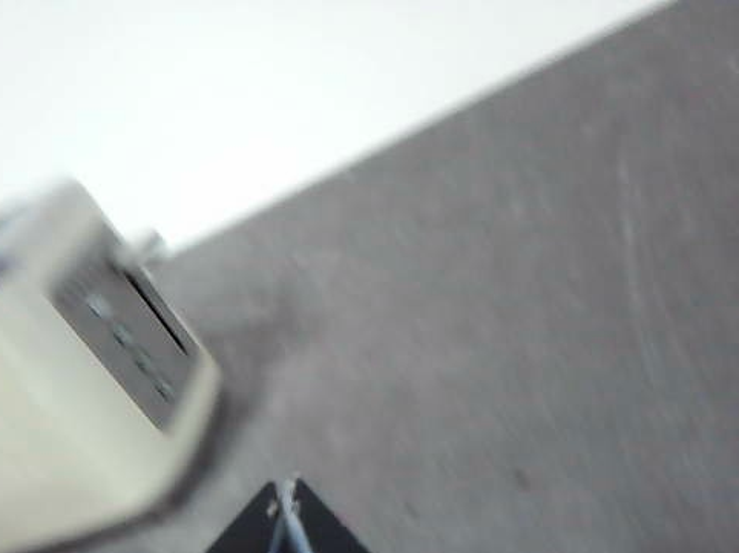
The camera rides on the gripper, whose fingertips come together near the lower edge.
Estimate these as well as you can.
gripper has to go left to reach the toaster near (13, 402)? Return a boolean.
True
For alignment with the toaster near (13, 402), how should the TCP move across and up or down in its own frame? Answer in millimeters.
146 mm left; 81 mm down.
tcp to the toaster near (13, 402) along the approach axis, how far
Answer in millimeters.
234 mm.
